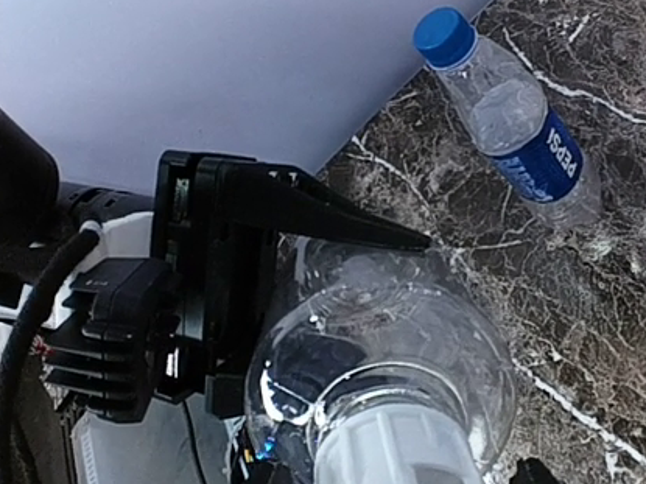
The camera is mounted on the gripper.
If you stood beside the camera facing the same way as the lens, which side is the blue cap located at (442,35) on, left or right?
Right
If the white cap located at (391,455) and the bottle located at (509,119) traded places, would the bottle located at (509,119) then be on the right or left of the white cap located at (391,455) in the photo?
Left
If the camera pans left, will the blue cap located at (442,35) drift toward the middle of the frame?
No
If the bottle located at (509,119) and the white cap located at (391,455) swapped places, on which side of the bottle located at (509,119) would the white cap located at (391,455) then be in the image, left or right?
Right
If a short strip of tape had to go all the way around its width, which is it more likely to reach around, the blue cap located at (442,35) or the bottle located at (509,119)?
The blue cap
